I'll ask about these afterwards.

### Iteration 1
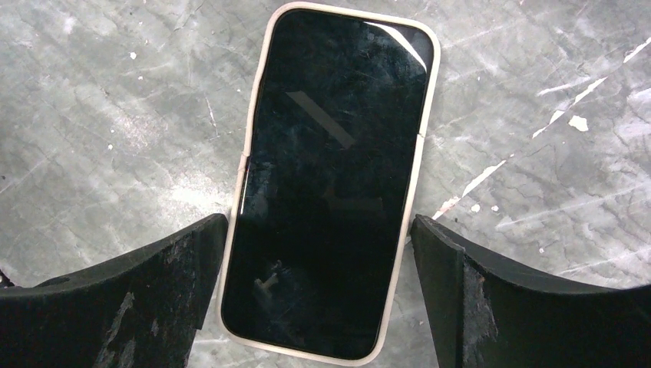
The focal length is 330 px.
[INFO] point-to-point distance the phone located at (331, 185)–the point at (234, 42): 8.0 cm.

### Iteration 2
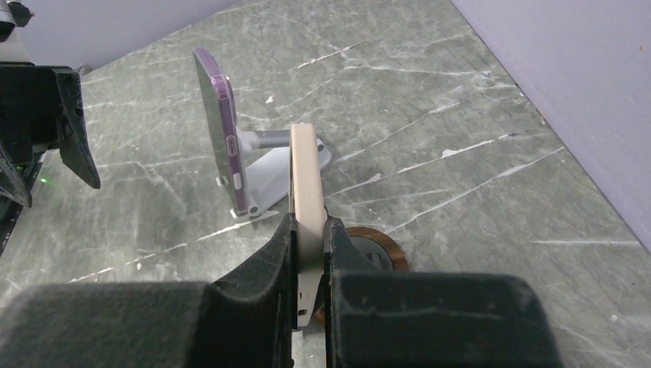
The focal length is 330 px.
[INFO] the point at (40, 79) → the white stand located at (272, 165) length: 24.1 cm.
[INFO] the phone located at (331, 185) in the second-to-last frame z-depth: 14.9 cm.

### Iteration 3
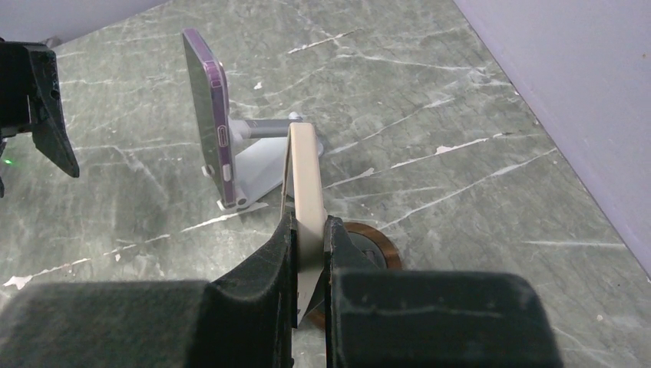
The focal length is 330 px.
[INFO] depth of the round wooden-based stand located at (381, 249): 27.8 cm.
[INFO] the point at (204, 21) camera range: 55.6 cm.
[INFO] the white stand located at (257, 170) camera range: 35.8 cm.
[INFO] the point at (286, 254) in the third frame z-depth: 9.6 cm.
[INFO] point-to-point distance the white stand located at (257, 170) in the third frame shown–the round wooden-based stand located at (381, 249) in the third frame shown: 16.1 cm.
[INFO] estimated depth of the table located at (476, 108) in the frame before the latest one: 33.8 cm.
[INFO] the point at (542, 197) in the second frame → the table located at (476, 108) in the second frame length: 11.3 cm.
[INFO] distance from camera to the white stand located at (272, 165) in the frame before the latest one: 38.4 cm.
